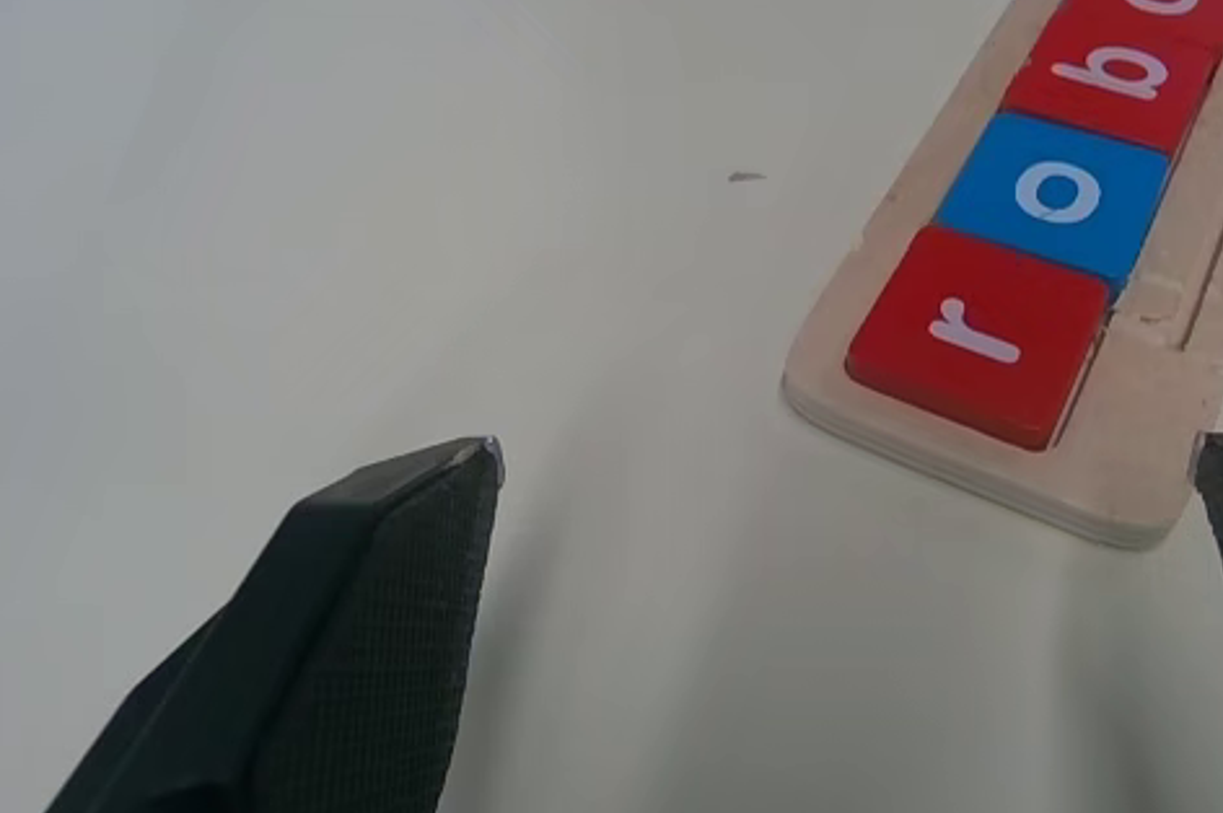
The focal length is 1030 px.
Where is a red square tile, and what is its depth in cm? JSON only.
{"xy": [978, 335], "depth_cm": 15.1}
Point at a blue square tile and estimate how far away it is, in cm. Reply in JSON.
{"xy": [1058, 192], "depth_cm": 17.0}
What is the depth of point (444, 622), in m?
0.09
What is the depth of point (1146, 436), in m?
0.15
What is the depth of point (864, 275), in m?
0.17
